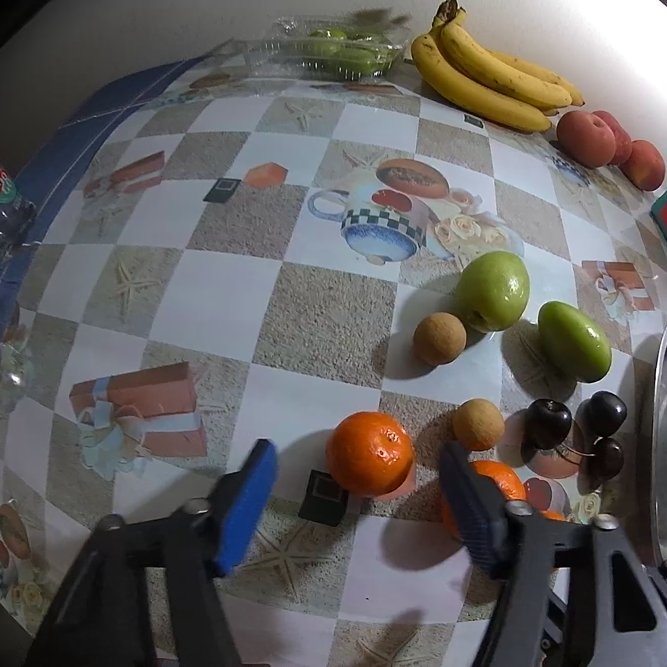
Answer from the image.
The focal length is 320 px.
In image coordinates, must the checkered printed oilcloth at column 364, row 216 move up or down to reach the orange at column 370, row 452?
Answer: down
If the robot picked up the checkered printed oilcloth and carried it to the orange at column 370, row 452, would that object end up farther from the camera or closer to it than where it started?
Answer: closer
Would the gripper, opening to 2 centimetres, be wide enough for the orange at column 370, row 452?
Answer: no
